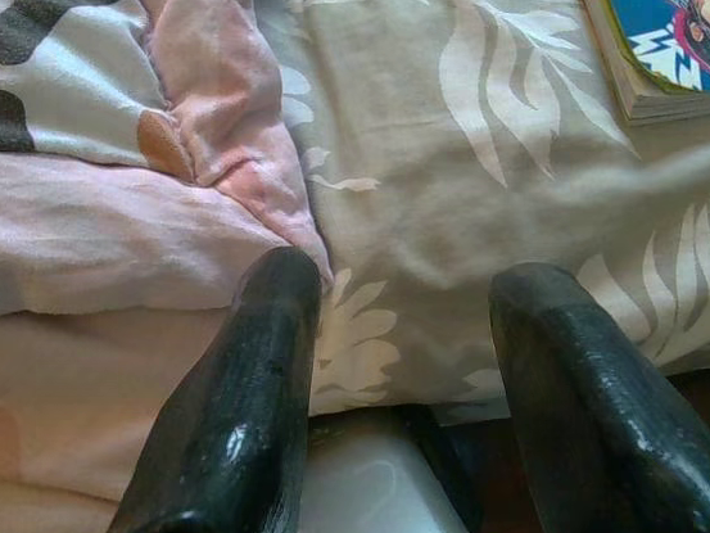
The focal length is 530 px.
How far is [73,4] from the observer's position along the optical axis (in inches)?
6.27

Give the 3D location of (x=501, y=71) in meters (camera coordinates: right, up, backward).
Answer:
(0.064, 0.086, -0.226)

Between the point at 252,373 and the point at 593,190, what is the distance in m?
0.19

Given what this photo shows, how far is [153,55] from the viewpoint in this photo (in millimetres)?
174

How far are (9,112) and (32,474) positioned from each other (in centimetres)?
10.2

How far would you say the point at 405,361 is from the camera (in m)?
0.22

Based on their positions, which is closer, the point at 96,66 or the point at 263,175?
the point at 96,66

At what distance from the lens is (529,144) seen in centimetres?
21.6

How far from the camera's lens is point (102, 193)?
14.9 centimetres

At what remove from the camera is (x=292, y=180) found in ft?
0.65

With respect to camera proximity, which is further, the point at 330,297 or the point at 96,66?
the point at 330,297

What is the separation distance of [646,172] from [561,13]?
0.286ft

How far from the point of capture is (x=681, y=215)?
21.9 cm

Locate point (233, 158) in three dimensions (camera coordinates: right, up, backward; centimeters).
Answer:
(-4.3, 3.8, -18.5)

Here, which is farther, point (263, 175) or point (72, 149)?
point (263, 175)

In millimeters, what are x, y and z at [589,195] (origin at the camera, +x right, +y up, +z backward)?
(98, 30, -216)

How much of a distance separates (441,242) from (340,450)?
10.3cm

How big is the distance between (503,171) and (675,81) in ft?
0.28

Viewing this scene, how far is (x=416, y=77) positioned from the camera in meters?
0.23

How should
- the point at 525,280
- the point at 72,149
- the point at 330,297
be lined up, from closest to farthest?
1. the point at 525,280
2. the point at 72,149
3. the point at 330,297

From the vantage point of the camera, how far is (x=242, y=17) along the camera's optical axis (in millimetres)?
184

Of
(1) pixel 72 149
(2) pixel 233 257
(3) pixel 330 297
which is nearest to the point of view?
(1) pixel 72 149

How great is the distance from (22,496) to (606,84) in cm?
26.6
